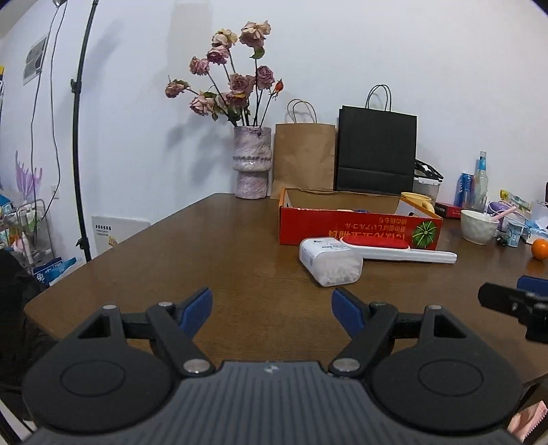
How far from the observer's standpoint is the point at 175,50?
808 mm

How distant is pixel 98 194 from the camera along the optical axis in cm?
106.7

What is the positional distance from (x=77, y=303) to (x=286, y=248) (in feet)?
1.12

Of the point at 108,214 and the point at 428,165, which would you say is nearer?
the point at 428,165

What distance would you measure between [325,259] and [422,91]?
0.81m

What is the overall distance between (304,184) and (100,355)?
2.624 ft

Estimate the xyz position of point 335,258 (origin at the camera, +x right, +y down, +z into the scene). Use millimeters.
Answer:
(80, 39, 321)

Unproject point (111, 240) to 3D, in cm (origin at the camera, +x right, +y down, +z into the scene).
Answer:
(-82.7, 6.4, 112.5)

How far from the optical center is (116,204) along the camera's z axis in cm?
106.3

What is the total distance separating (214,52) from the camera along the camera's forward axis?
57.0 cm

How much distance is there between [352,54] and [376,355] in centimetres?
95.3

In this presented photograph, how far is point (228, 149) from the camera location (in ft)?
2.98

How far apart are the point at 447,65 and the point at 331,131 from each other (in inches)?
22.59

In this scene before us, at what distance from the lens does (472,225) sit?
490 millimetres

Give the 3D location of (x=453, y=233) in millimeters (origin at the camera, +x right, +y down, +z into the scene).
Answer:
(491, 15, 568)

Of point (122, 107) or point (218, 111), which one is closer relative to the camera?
point (218, 111)

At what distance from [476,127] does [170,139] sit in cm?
122.1

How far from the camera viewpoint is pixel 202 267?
1.202 feet

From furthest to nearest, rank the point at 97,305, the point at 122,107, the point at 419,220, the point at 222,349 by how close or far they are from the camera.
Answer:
1. the point at 122,107
2. the point at 419,220
3. the point at 97,305
4. the point at 222,349

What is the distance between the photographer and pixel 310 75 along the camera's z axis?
77.3cm

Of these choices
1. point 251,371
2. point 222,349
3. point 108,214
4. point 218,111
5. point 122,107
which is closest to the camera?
point 251,371

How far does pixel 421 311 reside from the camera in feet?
0.86

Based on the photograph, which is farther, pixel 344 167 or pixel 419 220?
pixel 344 167
